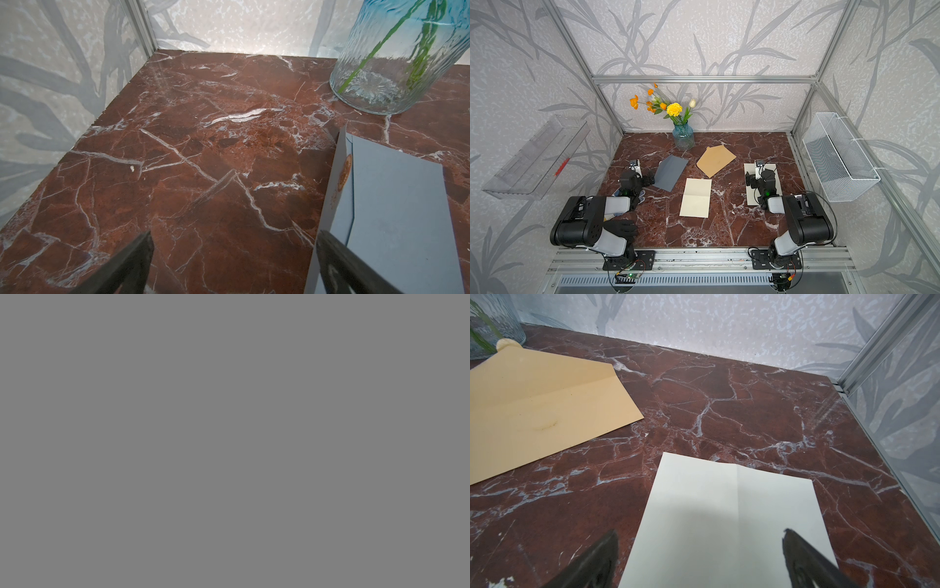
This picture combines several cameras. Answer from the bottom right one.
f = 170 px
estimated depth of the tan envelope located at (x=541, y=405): 22.8 centimeters.
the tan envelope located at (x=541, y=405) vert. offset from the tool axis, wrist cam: Up 2.8 centimeters.
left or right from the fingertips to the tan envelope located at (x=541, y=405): Left.
